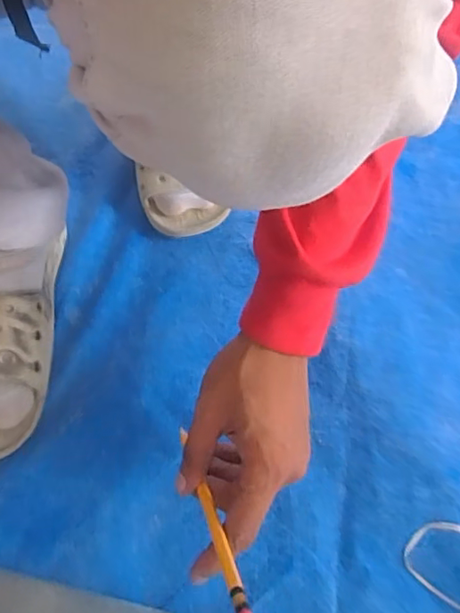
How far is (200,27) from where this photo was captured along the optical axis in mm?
141

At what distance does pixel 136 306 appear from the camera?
1.757ft

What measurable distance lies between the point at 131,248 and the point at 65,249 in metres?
0.07

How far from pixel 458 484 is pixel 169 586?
0.22 m

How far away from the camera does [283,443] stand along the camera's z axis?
357mm

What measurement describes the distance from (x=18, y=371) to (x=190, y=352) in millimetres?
149

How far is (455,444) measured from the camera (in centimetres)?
46.2

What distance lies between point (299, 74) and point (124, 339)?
394 millimetres

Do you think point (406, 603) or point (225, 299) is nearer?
point (406, 603)

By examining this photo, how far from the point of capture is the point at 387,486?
1.485ft

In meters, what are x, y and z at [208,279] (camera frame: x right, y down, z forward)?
(-0.023, -0.030, 0.551)

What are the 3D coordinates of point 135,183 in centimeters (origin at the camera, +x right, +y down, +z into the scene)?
(-11.1, -14.5, 61.7)

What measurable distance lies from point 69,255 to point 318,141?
0.44m

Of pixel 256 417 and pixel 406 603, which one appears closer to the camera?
pixel 256 417

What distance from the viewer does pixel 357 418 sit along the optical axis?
480 millimetres

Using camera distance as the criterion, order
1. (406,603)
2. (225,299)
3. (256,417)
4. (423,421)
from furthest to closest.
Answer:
(225,299) → (423,421) → (406,603) → (256,417)

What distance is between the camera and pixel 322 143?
17.6 centimetres

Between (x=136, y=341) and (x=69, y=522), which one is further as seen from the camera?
(x=136, y=341)

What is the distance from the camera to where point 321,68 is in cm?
15.5

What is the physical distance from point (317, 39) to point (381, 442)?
0.37 m

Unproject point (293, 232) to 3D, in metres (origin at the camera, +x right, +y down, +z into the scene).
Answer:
(0.039, -0.048, 0.346)

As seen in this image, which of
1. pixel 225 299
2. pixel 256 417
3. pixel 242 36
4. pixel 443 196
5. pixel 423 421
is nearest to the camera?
pixel 242 36

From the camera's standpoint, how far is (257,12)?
0.454 ft
